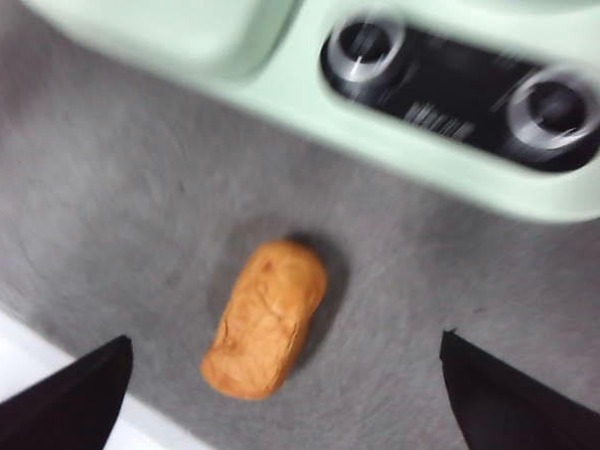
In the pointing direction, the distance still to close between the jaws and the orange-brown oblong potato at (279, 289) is 11 cm.
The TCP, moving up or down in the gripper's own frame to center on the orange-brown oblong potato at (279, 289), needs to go 4 cm down.
